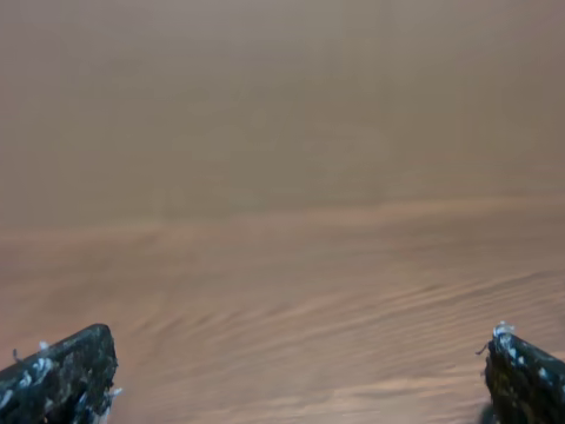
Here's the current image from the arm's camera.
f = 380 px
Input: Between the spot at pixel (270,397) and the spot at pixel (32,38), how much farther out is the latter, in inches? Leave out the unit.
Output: 7.6
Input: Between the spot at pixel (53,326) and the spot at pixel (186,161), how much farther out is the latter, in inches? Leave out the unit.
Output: 8.2
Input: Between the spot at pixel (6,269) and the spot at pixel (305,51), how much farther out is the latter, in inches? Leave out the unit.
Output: 3.2
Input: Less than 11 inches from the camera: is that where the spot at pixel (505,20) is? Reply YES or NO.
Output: NO
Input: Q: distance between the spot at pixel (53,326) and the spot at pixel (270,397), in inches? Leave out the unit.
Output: 9.2
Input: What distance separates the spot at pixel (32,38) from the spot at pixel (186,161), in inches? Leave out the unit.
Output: 9.6
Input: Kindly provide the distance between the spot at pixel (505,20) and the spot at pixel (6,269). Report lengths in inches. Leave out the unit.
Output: 32.1
